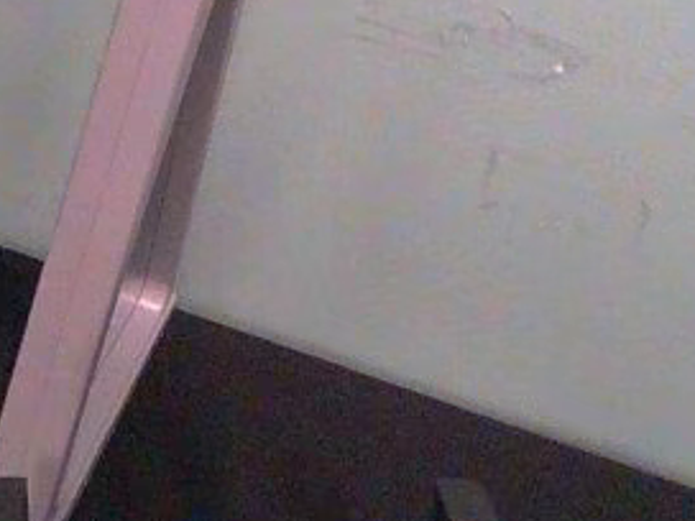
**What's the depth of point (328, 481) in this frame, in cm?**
38.4

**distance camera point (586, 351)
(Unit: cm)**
44.1

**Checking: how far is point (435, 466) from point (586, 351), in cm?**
8.3

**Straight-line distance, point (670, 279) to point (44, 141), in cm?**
26.3

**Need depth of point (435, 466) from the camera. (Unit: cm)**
41.1

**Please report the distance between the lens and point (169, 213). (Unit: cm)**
39.3

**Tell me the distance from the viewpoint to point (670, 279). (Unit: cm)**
42.4

